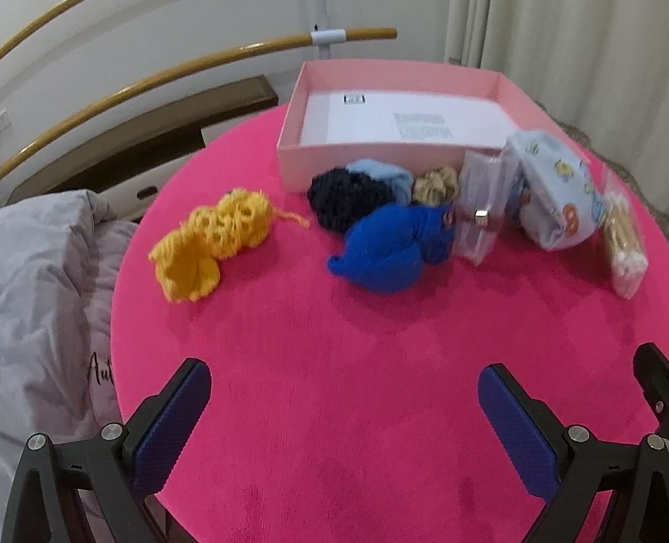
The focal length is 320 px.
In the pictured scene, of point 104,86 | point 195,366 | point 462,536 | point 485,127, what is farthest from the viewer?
point 104,86

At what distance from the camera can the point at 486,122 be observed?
376 millimetres

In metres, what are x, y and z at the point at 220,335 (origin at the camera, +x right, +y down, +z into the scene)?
(-0.073, 0.041, 0.197)

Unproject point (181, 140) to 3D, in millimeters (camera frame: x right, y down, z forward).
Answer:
(-707, -601, 1293)

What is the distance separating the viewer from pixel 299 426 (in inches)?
6.38

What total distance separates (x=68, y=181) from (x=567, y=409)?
186.1 centimetres

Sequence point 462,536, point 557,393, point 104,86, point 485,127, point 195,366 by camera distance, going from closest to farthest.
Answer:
point 195,366 < point 462,536 < point 557,393 < point 485,127 < point 104,86

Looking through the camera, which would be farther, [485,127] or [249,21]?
[249,21]

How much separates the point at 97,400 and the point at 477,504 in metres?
0.469

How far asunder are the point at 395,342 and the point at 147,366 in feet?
0.532

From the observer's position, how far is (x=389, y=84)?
0.443 m

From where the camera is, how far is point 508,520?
0.121 m

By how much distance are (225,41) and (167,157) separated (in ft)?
2.031

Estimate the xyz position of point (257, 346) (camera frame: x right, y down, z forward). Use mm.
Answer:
(-47, 46, 192)

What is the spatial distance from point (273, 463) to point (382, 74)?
50.9 centimetres

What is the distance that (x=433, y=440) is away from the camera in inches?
6.04

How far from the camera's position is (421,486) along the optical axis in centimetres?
14.0

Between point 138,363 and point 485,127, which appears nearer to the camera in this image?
point 138,363

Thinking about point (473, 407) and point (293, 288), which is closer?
point (473, 407)

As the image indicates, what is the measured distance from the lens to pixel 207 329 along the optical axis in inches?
7.88

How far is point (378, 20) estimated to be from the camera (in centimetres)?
130.7

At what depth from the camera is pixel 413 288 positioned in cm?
21.5

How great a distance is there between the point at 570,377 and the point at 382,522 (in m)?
0.147
